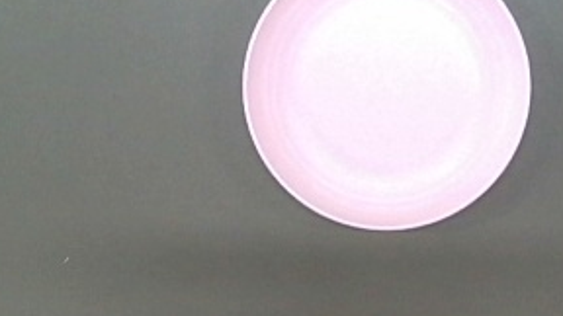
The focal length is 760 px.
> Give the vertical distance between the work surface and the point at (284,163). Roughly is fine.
about 2 centimetres
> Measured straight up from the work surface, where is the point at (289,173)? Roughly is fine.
about 2 centimetres
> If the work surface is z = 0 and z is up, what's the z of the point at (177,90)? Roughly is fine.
about 0 centimetres
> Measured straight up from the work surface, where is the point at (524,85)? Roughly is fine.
about 2 centimetres
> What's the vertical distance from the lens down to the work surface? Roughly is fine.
about 55 centimetres
